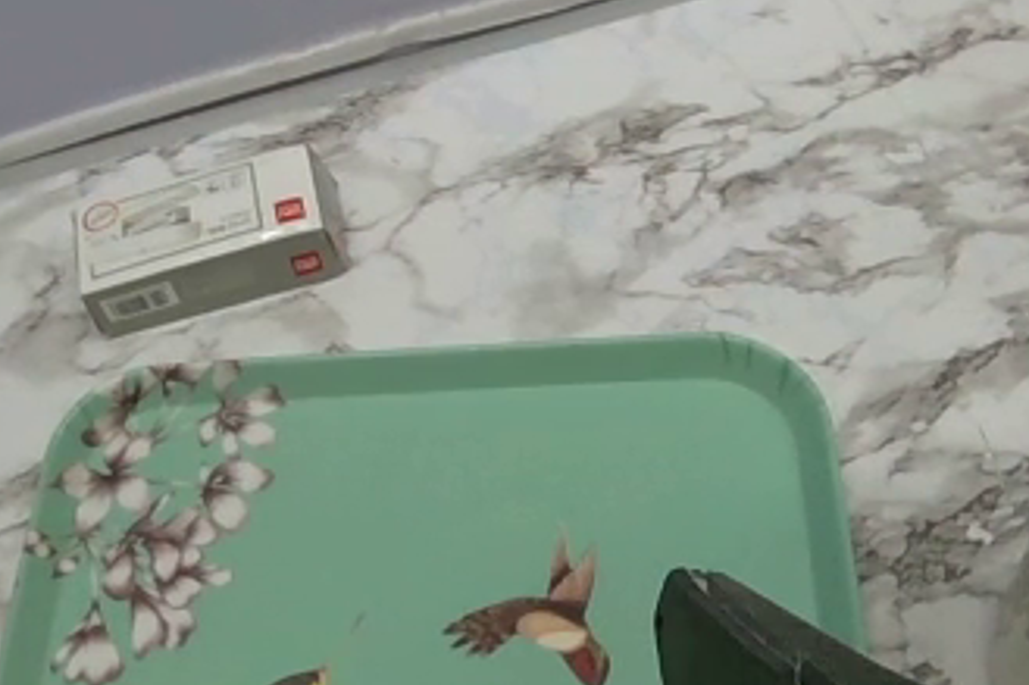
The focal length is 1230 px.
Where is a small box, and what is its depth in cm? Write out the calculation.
Pixel: (248, 229)
Opposite edges: (79, 272), (340, 206)
Apparent size = sqrt((340 - 79)**2 + (272 - 206)**2) = 269 px
True size ~ 11.7 cm
Distance from the camera = focal length * true size / apparent size = 1230 * 11.7 / 269 = 53.5 cm
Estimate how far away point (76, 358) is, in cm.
55.2
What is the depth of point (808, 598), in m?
0.425
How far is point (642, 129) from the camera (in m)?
0.557
